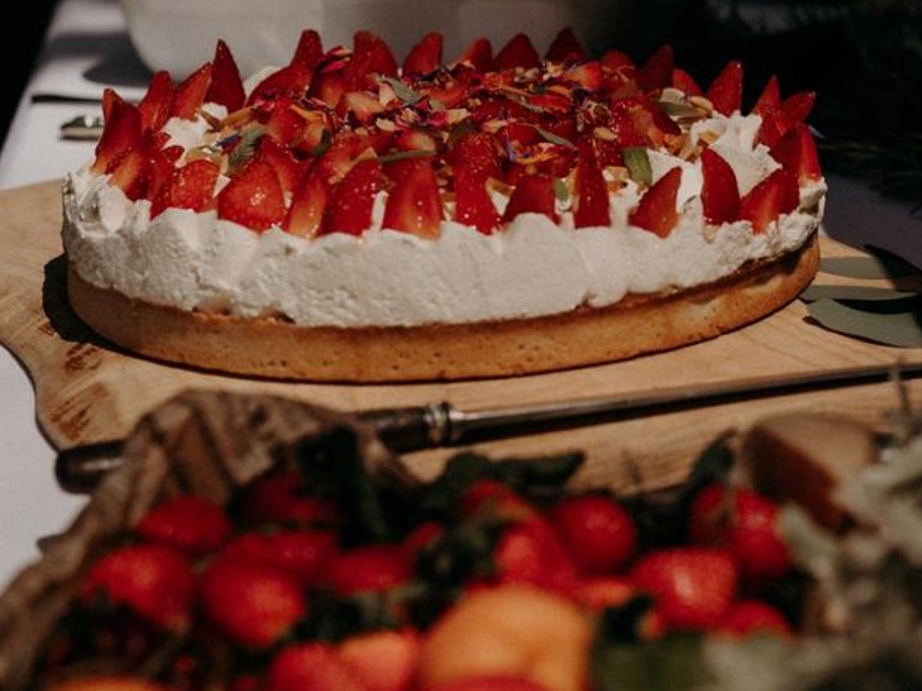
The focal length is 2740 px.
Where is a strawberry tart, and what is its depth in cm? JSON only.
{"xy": [439, 209], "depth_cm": 101.3}
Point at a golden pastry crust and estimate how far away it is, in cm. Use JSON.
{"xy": [443, 340], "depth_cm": 101.8}
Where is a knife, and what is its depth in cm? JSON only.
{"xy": [541, 416], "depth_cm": 93.9}
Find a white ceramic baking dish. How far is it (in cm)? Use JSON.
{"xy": [385, 6], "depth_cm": 127.8}
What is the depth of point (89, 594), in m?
0.77
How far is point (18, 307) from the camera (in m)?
1.09
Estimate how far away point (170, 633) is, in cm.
75.9
